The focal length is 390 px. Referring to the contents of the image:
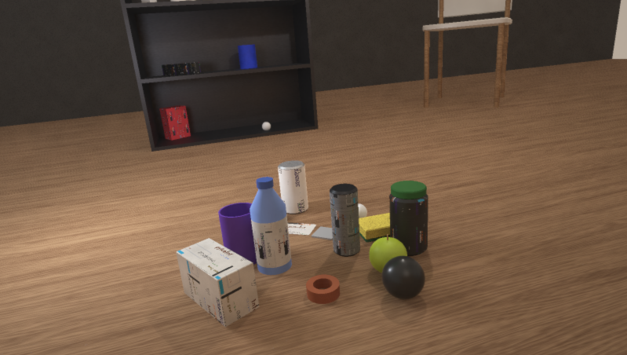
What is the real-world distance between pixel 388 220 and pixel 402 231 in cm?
11.0

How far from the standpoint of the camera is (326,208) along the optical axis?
99.4cm

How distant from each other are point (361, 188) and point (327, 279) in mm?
484

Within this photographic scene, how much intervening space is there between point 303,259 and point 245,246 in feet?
0.377

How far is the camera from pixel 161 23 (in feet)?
6.117

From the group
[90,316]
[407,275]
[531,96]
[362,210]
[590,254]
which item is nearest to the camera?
[407,275]

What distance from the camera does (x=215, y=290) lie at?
0.580 m

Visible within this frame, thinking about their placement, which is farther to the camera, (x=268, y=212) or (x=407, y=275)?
(x=268, y=212)

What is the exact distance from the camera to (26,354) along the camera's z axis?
566 mm

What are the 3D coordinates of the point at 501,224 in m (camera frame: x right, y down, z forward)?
(0.399, 0.100, 0.840)

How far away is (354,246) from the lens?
2.468 ft

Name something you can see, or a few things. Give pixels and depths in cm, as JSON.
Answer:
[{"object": "can", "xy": [344, 219], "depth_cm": 73.1}, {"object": "tile", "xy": [323, 233], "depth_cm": 85.4}]

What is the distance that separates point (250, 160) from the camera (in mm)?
1493

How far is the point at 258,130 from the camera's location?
1965mm

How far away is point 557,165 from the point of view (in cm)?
117.2

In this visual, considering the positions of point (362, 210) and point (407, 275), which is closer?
point (407, 275)

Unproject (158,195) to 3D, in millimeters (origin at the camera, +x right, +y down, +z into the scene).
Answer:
(-470, 56, 1185)

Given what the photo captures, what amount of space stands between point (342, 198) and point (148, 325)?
379mm
